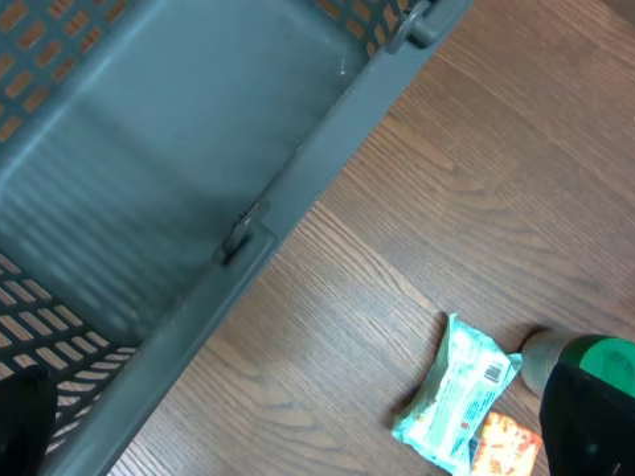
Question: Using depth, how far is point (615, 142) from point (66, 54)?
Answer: 545 mm

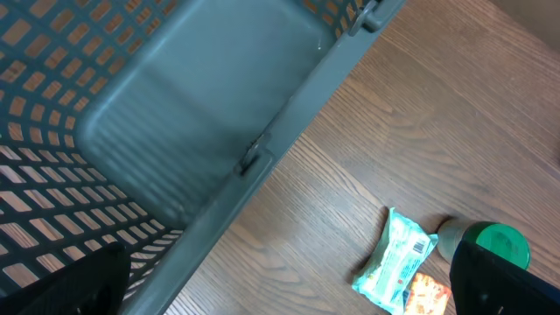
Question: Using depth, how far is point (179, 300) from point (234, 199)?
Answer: 320 mm

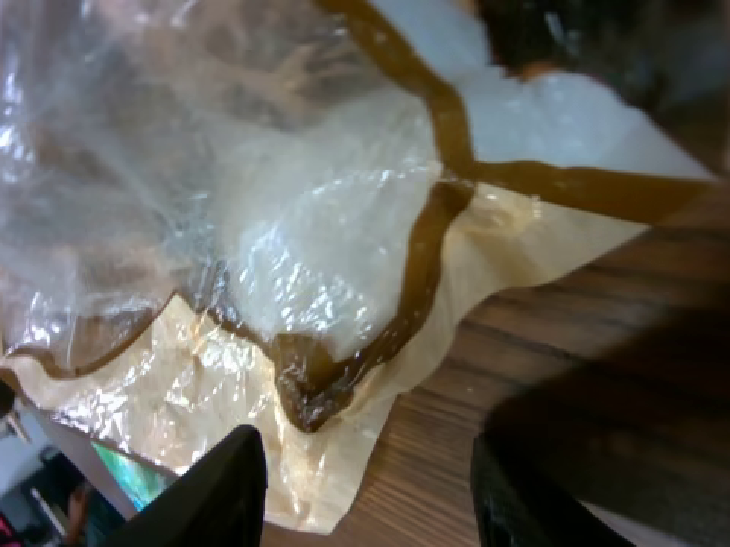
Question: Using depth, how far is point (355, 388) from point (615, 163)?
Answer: 66 mm

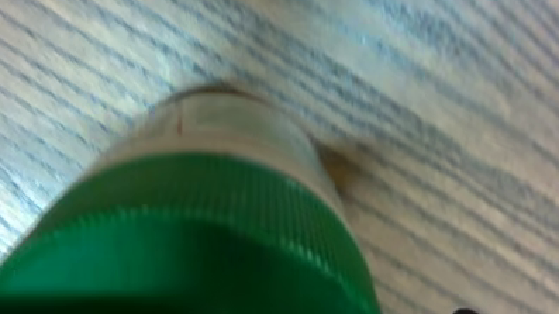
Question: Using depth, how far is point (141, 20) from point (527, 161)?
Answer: 122 mm

